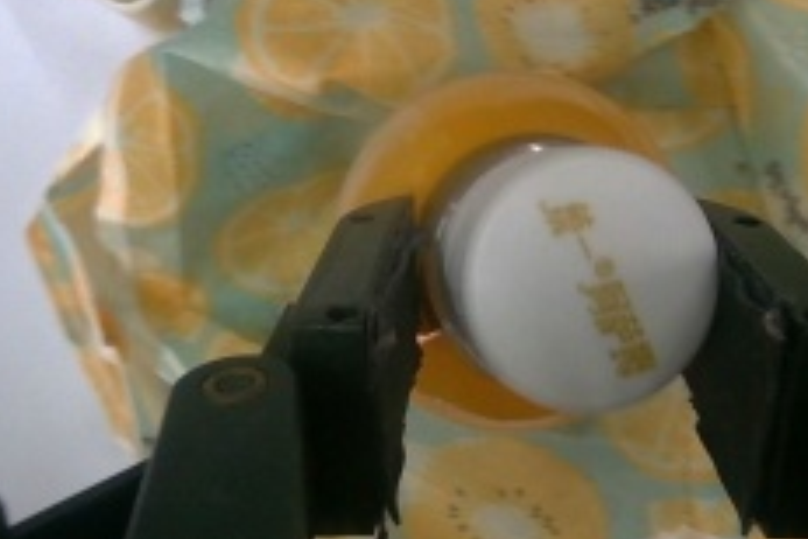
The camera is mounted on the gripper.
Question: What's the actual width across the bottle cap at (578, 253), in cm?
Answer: 3.3 centimeters.

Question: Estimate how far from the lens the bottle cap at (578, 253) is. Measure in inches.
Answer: 3.5 inches.

